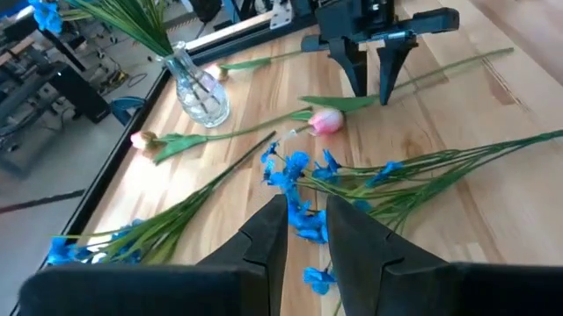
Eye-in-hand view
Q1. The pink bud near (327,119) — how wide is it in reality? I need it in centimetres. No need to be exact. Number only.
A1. 4

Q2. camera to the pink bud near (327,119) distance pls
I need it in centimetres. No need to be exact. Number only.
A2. 35

